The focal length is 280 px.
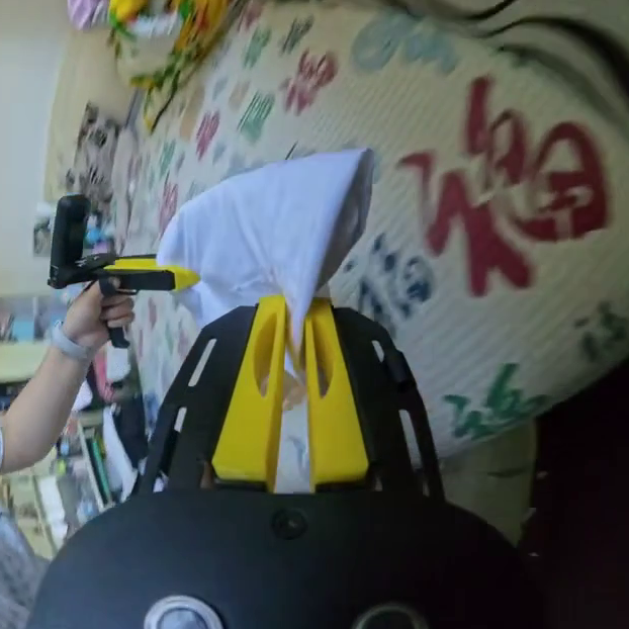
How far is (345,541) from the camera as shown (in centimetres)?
4.3

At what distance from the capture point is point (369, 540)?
1.69 inches

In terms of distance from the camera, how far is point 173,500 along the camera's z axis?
0.152 ft

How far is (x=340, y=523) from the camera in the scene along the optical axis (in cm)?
4.6

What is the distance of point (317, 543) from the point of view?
0.042 m

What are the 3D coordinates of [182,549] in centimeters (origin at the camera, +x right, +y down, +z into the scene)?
(-2.3, 4.3, 3.8)

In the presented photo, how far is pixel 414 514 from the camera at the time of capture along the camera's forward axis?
0.154ft

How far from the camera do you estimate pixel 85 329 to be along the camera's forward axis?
29.8cm

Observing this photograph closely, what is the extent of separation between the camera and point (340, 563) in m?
0.039

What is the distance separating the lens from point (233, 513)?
4.6 cm
